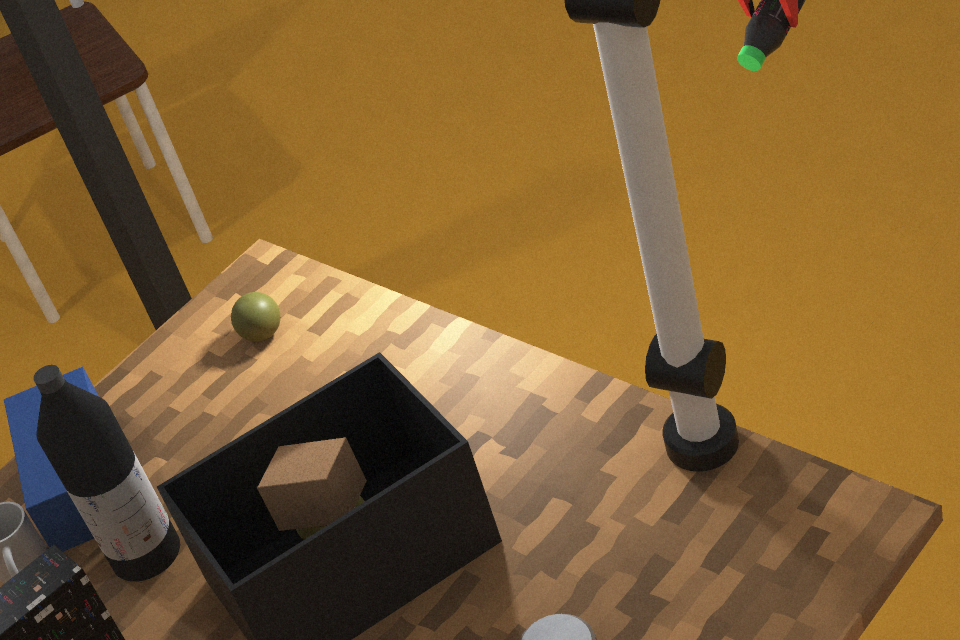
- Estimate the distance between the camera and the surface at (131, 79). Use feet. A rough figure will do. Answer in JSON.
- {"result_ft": 12}
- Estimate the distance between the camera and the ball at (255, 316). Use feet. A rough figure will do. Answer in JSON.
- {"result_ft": 8}
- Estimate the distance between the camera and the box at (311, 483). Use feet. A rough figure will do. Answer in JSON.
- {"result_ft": 6}
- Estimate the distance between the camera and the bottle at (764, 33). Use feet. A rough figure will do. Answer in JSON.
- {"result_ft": 6}
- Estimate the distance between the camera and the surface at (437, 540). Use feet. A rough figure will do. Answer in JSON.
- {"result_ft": 6}
